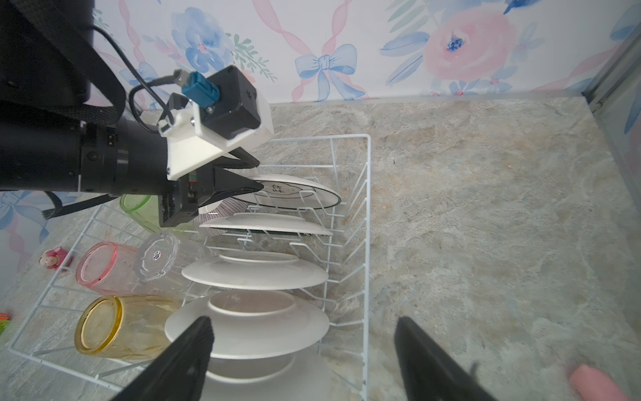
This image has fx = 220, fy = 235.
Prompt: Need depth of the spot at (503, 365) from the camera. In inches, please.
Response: Around 10.1 inches.

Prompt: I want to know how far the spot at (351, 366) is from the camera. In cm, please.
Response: Around 29.0 centimeters.

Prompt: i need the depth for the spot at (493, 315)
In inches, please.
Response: Around 11.0 inches.

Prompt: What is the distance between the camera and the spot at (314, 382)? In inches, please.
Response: Around 8.3 inches.

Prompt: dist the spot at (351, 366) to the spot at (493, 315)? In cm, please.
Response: Around 18.8 centimeters.

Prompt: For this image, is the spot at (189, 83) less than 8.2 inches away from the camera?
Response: Yes.

